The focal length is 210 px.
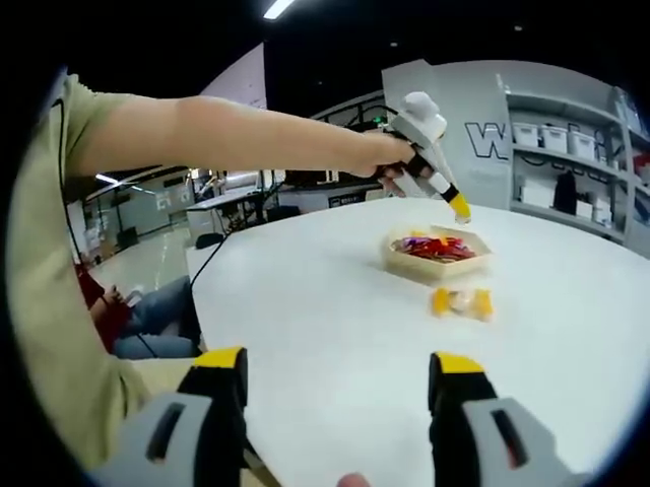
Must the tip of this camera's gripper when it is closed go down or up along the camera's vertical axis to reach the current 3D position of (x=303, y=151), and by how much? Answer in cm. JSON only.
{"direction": "up", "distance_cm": 17.4}

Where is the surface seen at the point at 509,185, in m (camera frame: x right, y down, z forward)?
(1.967, -0.796, 1.714)

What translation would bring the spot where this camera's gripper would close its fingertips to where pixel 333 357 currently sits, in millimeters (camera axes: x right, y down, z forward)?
(-13, 39, 53)

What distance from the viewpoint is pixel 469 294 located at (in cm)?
21.7

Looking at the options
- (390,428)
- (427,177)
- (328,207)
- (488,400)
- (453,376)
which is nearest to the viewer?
(488,400)

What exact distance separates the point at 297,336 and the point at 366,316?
8.1 centimetres

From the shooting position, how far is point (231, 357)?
9.1 cm

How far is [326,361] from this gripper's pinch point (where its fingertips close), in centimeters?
6.6

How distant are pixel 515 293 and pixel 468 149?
2502mm

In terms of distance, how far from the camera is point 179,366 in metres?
0.254

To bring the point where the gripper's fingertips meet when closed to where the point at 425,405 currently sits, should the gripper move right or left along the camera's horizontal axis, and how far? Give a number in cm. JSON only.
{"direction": "right", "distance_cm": 5.6}

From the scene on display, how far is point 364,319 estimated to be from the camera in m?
0.231

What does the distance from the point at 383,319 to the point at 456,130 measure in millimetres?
2693

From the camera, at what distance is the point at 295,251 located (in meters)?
0.463

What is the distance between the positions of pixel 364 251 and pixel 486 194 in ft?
7.814

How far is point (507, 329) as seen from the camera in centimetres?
16.8

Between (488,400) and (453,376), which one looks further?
(453,376)

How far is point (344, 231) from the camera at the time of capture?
1.907 ft

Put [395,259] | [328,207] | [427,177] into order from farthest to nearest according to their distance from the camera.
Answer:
[328,207]
[395,259]
[427,177]

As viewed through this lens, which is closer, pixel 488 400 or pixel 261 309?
pixel 488 400

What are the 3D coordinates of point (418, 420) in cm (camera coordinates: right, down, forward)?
(5.9, 11.7, 10.8)

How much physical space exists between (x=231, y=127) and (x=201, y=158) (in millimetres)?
49

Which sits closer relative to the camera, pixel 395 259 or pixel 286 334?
pixel 286 334

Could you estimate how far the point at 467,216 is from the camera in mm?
280

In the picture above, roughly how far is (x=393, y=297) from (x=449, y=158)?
2565mm

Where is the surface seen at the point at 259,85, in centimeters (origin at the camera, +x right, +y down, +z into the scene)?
(-28.0, -63.1, 56.7)

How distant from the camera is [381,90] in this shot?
2.854 m
